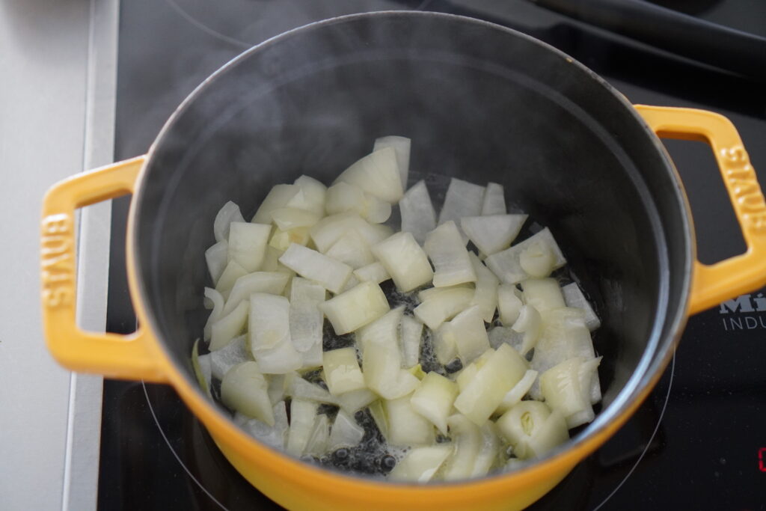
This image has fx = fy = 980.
1. Width across the chopped onion piece located at (491, 384), please. [cm] No need to be exact.
2 cm
2. Estimate the true distance between the diced white onion located at (492, 230) and the pot rim located at (555, 455). [cm] No need to be exact.
21 cm
3. In the real world, how long is the pot handle located at (64, 280)? [cm] No need to be exact.
8 cm
4. Tell me the distance from the viewpoint to the chopped onion piece located at (491, 384). [cm] No need to be exact.
48 cm
5. Is the pot rim located at (555, 455)'s width under 30 cm? (Y/N)
Y
6. What would you say the width of the diced white onion located at (492, 230) is? [cm] No need to be exact.
2 cm
